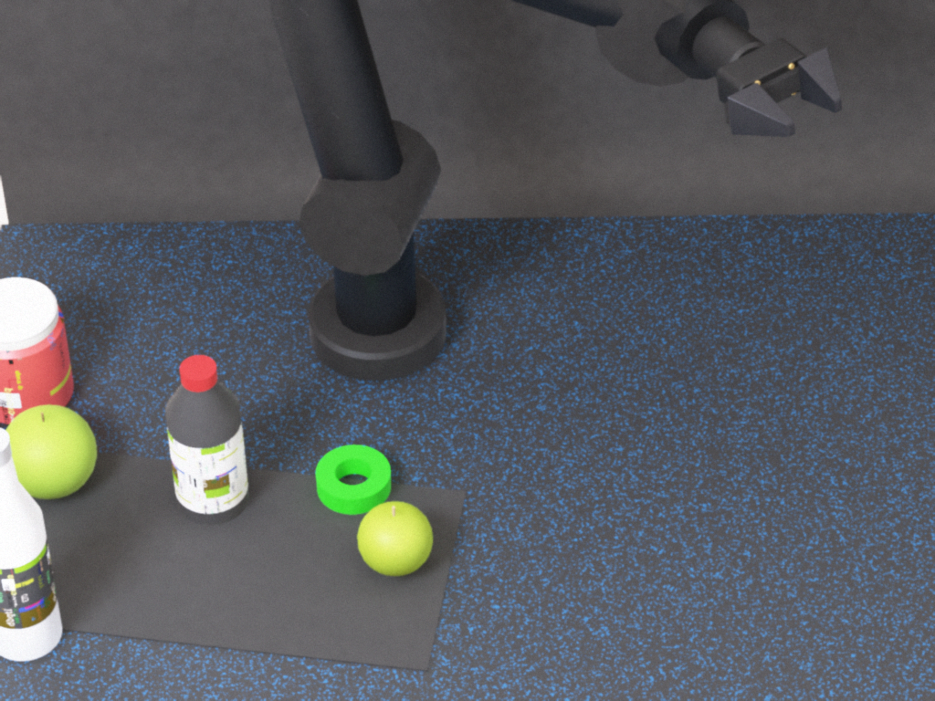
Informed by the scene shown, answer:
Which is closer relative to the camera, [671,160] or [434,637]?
[434,637]

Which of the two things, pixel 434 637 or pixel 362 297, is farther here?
pixel 362 297

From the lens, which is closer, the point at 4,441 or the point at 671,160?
the point at 4,441

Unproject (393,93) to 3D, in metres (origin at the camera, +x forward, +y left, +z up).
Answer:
(2.814, 0.070, 0.244)

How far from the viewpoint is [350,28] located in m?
2.448

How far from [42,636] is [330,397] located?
37.2cm

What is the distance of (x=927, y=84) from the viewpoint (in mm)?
2806

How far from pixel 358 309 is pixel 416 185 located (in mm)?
141

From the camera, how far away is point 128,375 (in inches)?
105.45

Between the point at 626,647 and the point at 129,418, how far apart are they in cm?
51.0

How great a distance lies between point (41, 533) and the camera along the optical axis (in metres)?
2.365

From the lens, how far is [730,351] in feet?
8.816

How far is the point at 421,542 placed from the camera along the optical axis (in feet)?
8.100

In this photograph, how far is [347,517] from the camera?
2.548 meters

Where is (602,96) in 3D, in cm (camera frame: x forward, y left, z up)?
(281.7, -12.8, 24.2)

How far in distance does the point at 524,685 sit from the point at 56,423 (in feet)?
1.524

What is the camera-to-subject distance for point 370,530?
246.9cm
